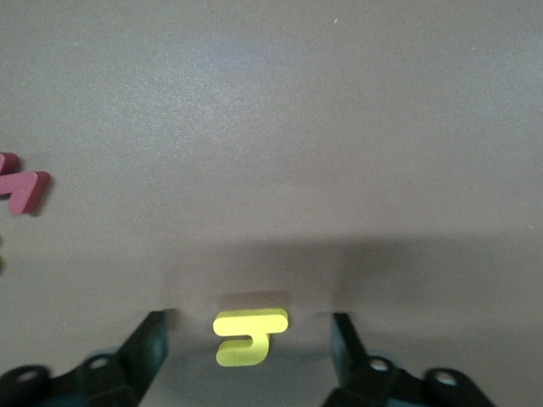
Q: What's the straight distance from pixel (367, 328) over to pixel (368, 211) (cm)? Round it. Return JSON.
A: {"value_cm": 5}
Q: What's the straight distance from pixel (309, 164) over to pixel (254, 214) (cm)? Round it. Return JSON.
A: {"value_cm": 3}
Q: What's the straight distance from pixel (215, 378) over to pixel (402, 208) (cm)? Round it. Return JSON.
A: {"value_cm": 12}
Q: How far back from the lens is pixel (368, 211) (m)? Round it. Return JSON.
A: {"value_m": 0.15}
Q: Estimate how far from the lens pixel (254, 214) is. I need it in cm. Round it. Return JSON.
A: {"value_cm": 15}
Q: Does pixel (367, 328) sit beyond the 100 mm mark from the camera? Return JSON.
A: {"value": true}
